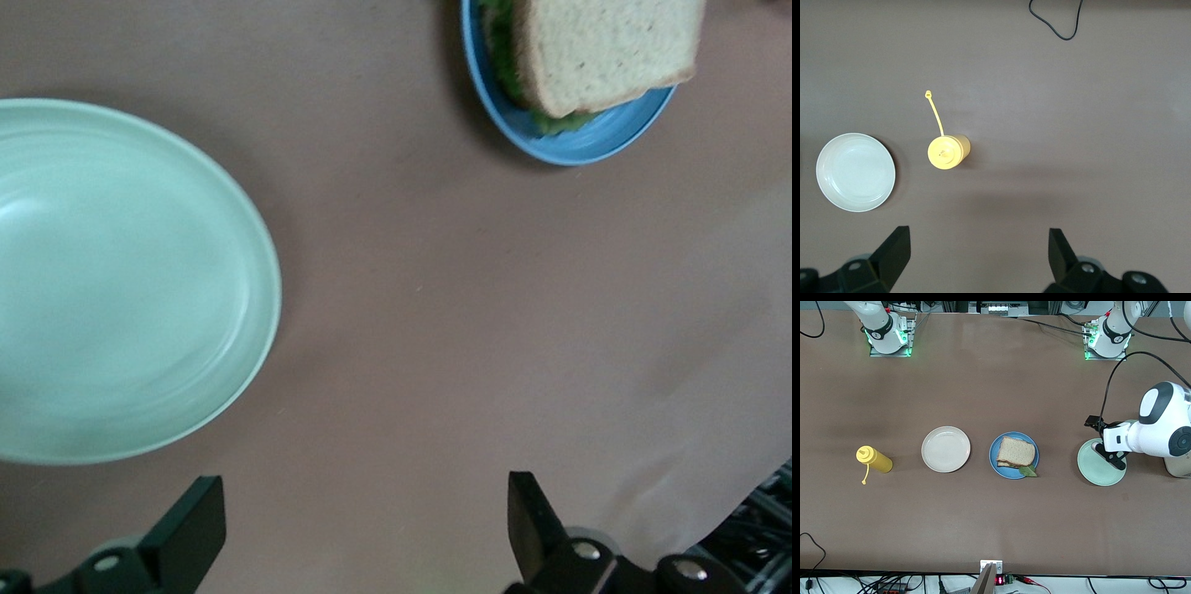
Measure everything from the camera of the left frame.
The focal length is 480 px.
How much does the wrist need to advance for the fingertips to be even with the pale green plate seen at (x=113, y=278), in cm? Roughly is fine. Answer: 11 cm
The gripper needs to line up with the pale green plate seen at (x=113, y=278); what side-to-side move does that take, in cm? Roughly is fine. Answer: left by 15 cm
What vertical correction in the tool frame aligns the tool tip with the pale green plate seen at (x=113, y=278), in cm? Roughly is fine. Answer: up by 7 cm
